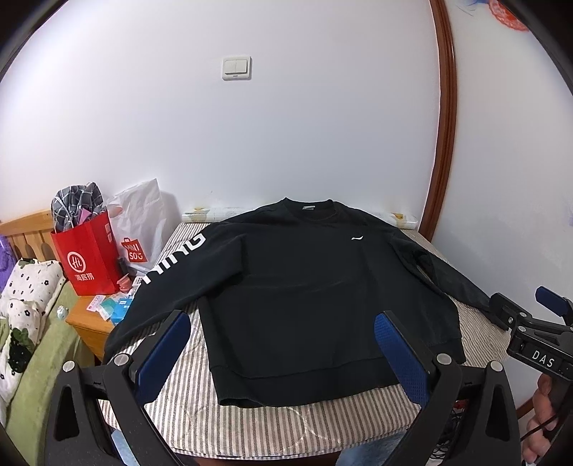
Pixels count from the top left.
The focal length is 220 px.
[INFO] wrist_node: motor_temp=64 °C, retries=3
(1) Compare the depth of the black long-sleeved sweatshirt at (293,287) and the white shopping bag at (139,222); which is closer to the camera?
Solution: The black long-sleeved sweatshirt
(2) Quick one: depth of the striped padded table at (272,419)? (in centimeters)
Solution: 21.7 centimeters
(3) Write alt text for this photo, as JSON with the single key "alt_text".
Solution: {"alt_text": "A black long-sleeved top spread out on a striped surface in a white-walled room, with black gripper fingers in the foreground."}
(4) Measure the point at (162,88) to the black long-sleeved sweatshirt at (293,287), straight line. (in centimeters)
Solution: 68.9 centimeters
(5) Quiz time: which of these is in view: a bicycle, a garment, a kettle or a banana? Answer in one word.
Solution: Garment
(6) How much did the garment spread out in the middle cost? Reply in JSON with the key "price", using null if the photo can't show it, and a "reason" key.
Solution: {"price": null, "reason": "The photo doesn't show what the garment cost."}
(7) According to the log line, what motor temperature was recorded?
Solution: 64 °C
